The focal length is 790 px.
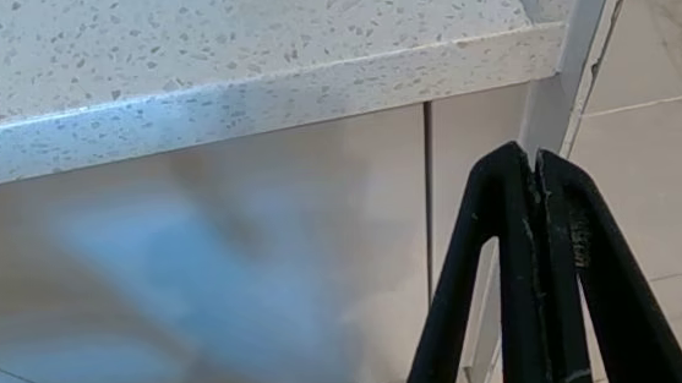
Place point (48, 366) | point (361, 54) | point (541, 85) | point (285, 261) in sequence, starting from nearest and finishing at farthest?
point (361, 54)
point (541, 85)
point (285, 261)
point (48, 366)

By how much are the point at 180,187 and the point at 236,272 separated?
0.14 metres

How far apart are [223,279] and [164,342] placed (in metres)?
0.14

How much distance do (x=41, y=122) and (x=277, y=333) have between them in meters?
0.44

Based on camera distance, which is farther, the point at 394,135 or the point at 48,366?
the point at 48,366

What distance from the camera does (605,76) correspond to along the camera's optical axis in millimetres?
316

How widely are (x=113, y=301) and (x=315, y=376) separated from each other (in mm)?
365

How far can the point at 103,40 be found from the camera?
1.025 ft

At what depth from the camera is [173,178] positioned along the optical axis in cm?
41.2

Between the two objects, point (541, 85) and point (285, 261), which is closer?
point (541, 85)

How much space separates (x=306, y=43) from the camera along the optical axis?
0.990 ft

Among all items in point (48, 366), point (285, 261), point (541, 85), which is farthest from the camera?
point (48, 366)

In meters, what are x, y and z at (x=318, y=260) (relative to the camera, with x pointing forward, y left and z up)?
(0.559, 0.013, -0.048)

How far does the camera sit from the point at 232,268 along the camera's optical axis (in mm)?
545

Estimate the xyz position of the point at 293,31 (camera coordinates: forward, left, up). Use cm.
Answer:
(30.5, 1.6, 6.1)

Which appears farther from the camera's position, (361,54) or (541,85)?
(541,85)

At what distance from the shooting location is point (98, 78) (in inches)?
12.00

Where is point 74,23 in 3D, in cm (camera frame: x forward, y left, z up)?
(31.8, 9.9, 6.4)

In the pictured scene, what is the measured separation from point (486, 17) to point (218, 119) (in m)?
0.11

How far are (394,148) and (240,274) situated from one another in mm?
189

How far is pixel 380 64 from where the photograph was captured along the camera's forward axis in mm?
299

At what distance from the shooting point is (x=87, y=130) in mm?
309

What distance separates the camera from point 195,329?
65.8 centimetres
